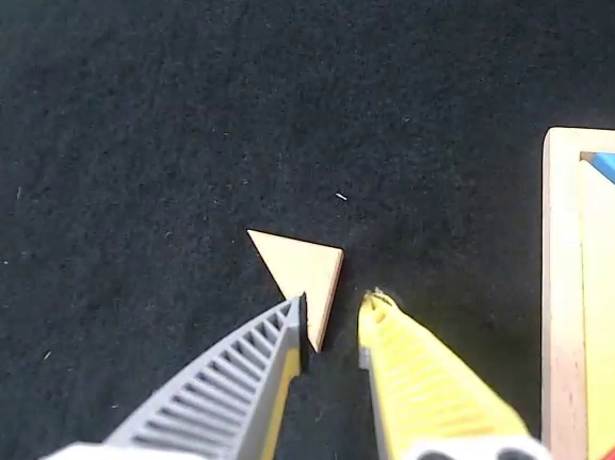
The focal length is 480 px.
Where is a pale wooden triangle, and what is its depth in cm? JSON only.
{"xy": [301, 270], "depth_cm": 16.2}
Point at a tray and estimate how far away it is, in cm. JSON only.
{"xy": [559, 293], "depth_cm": 15.2}
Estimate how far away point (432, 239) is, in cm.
16.7
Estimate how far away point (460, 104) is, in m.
0.185
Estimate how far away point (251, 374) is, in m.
0.099
